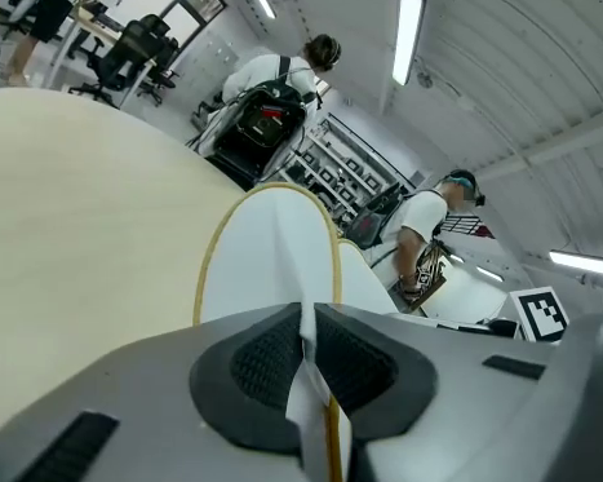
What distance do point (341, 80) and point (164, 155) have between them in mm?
4224

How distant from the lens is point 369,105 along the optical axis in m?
3.102

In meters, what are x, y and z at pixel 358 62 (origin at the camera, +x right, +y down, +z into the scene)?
(0.936, -2.918, 2.335)

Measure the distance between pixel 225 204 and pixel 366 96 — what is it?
3.970 meters

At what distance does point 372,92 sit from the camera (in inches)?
113.13

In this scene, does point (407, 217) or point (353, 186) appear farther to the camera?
point (353, 186)

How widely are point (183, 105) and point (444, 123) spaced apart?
5.176 meters

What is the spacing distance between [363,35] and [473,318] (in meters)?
6.547

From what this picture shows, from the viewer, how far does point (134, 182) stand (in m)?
0.334

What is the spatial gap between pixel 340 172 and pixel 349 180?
7.74 inches

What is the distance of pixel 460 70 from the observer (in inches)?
45.74

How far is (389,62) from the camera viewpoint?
173.7cm

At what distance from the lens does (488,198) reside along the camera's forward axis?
100.02 inches

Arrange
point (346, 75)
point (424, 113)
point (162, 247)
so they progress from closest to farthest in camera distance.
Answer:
point (162, 247), point (424, 113), point (346, 75)

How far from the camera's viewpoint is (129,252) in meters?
0.245

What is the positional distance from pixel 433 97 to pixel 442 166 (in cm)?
135.0

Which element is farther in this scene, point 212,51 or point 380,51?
point 212,51

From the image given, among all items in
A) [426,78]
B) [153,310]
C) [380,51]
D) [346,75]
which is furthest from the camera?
[346,75]

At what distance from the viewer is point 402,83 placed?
1660 millimetres

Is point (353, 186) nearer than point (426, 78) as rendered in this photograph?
No

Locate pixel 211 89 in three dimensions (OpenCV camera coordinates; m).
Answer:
(-2.253, -3.555, 3.614)

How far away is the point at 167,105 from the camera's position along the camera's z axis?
9.881 feet

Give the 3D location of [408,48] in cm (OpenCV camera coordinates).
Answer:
(101.3, -176.9, 113.6)
